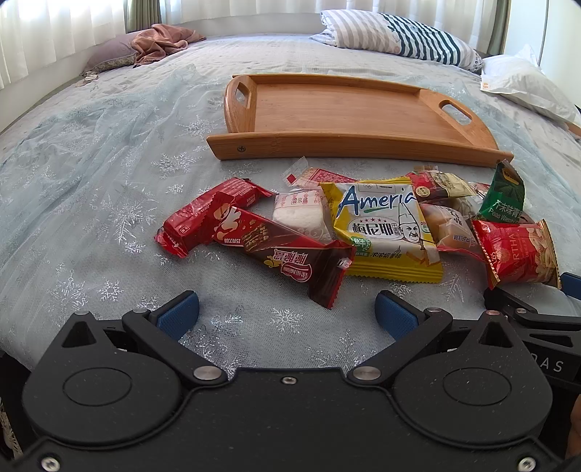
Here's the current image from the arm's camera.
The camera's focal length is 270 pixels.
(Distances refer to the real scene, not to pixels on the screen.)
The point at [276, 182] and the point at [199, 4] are 1.733 meters apart.
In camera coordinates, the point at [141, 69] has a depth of 0.692 meters.
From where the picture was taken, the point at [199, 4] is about 1.172 meters away.
